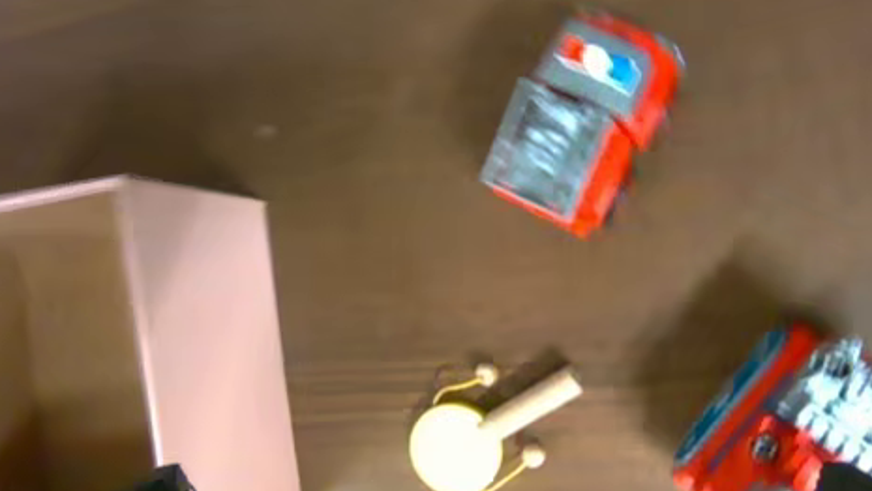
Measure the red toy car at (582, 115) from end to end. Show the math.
Physical span ~ 8.8 cm
Endpoints: (533, 210), (631, 24)
Apparent span = sqrt((631 - 533)**2 + (210 - 24)**2) = 210 px
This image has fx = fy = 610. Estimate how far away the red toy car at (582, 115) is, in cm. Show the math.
Depth = focal length * physical span / apparent span = 610 * 8.8 / 210 = 25.6 cm
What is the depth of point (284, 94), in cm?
34.8
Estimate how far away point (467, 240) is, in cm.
32.6
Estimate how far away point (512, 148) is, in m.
0.249
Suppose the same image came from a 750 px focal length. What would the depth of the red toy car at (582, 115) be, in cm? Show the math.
Depth = focal length * physical span / apparent span = 750 * 8.8 / 210 = 31.4 cm
